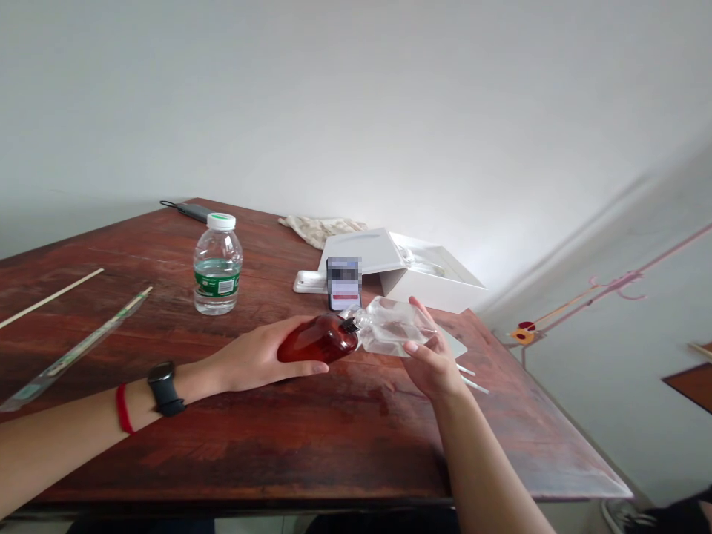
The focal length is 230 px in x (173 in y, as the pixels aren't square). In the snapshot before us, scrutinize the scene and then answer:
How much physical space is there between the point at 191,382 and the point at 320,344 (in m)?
0.137

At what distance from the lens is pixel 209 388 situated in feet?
0.746

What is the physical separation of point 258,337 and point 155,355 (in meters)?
0.151

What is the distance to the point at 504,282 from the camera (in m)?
1.330

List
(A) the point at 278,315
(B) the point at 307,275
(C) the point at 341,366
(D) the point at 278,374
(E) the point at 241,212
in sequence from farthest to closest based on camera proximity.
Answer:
(E) the point at 241,212
(B) the point at 307,275
(A) the point at 278,315
(C) the point at 341,366
(D) the point at 278,374

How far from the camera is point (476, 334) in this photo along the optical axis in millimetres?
579

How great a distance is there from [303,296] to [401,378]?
0.269 m

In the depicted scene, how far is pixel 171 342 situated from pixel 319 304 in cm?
25.7

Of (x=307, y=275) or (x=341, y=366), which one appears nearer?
(x=341, y=366)

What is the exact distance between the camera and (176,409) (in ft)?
0.683

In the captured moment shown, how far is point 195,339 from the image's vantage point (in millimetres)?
323

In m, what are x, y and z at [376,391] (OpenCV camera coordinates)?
(0.028, 0.245, 0.348)

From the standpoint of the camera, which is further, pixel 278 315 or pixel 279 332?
pixel 278 315

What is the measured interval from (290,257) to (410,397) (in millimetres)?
490

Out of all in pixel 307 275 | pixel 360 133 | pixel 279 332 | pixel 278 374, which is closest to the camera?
pixel 278 374

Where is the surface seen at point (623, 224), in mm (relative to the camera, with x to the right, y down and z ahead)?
(1116, -237, 1058)

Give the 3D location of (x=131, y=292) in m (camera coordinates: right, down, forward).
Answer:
(-0.370, 0.055, 0.355)

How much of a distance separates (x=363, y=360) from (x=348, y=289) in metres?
0.175

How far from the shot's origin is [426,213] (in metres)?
1.089

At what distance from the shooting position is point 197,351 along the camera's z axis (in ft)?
1.020

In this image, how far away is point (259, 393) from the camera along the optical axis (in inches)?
11.44

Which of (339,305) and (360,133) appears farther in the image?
(360,133)

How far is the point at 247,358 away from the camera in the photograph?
0.252m
